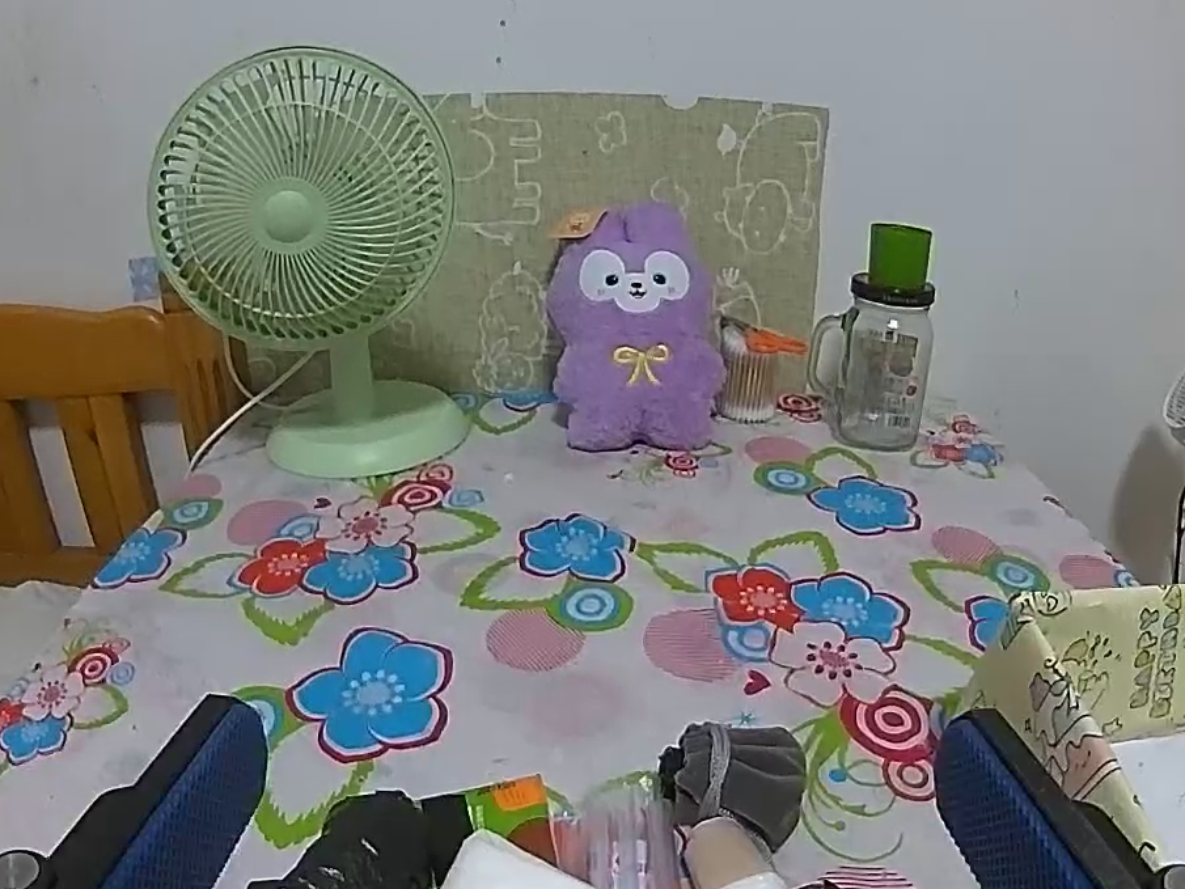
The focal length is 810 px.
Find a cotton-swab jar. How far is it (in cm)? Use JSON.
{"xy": [753, 377], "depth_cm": 68.9}
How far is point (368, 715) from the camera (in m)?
0.366
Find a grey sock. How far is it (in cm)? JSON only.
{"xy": [741, 774], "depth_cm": 29.2}
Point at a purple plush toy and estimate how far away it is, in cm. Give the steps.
Pixel: (633, 329)
Edge pixels: (557, 340), (713, 321)
Apparent size = √((713 - 557)² + (340 - 321)²) = 157 px
True size ≈ 12.9 cm
Distance = focal length × true size / apparent size = 810 × 12.9 / 157 = 66.6 cm
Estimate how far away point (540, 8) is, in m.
0.621
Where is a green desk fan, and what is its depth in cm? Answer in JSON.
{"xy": [308, 250], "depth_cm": 48.3}
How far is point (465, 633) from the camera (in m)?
0.430
